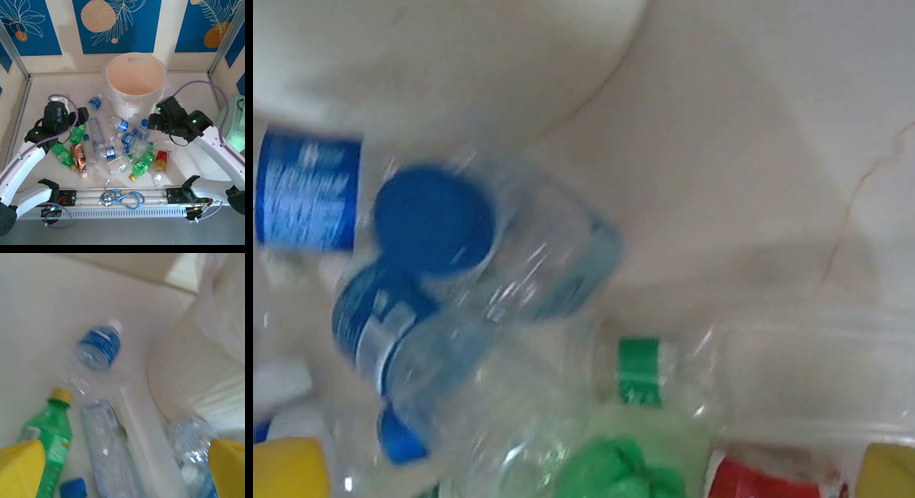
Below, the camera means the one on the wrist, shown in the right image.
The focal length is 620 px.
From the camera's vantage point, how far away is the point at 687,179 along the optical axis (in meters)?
0.311

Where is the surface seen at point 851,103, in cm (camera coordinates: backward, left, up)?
(-29.6, -13.0, 7.0)

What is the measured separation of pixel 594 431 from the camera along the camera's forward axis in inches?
11.03

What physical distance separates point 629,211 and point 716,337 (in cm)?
7.7

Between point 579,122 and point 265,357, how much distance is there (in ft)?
0.747

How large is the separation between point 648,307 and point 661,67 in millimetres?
124

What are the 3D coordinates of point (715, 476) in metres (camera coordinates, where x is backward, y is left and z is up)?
(-0.251, -0.054, -0.094)

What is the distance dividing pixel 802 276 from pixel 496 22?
193mm

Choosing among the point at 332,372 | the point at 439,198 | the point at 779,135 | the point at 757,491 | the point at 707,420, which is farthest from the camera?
the point at 332,372

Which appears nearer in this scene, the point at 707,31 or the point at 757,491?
the point at 757,491

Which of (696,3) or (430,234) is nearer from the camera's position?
(430,234)

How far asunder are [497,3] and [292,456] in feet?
0.427

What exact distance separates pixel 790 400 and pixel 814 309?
0.045m

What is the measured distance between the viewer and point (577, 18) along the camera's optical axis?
0.727 ft

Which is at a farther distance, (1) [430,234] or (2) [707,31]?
(2) [707,31]

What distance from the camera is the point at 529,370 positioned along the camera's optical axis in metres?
0.289

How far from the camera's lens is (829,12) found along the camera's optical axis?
0.302m

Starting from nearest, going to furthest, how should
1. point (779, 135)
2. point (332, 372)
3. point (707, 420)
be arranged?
point (707, 420), point (779, 135), point (332, 372)

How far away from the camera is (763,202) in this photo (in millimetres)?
302

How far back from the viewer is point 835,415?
28.8 centimetres

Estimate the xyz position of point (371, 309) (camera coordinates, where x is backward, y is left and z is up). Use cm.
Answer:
(-27.8, 9.6, -2.7)

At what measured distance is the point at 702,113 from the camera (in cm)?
31.2

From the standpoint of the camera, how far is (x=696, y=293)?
306 mm
